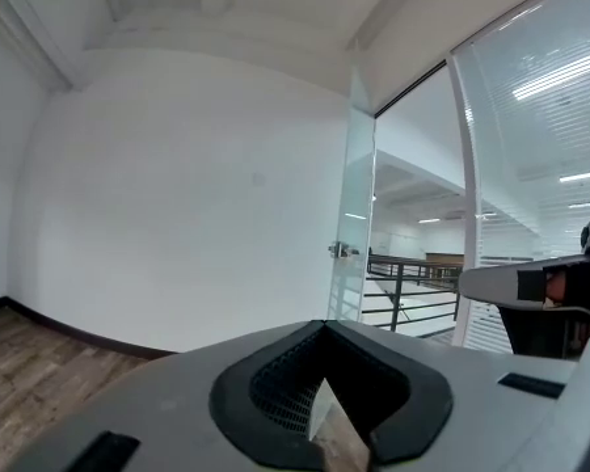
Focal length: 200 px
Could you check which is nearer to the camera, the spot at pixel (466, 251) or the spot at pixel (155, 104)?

the spot at pixel (466, 251)

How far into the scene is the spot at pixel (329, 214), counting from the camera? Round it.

The spot at pixel (329, 214) sits about 5 feet away.

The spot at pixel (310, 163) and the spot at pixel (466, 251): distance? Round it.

About 4 feet apart.

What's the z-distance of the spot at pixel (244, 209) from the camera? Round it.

Estimated at 5 feet.

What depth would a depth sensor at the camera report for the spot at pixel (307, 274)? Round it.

5 feet or so.

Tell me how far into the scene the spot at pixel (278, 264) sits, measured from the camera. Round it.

It's 5 feet away.

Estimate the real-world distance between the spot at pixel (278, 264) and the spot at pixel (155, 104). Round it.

~5 feet

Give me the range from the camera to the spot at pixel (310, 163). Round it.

The depth is 5 feet.

